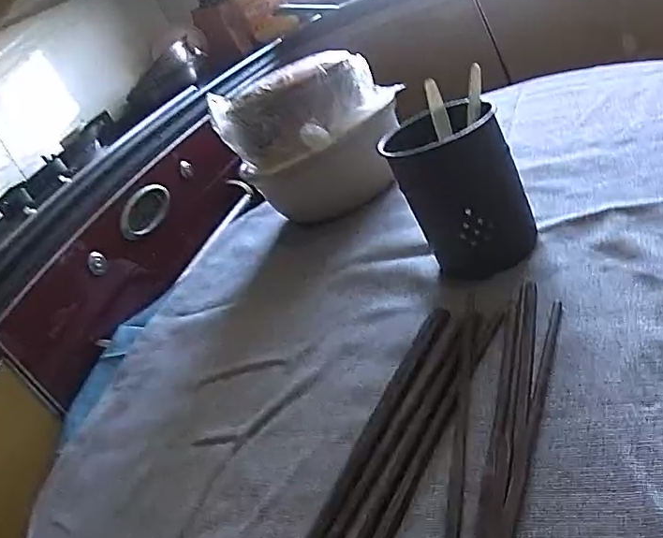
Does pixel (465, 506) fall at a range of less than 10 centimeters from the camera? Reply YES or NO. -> NO
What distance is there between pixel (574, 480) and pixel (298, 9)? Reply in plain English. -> Pixel (298, 9) lies at a distance from pixel (574, 480) of about 130.4 centimeters.
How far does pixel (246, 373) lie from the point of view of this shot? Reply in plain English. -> The camera's distance to pixel (246, 373) comes out to 43.2 centimeters.
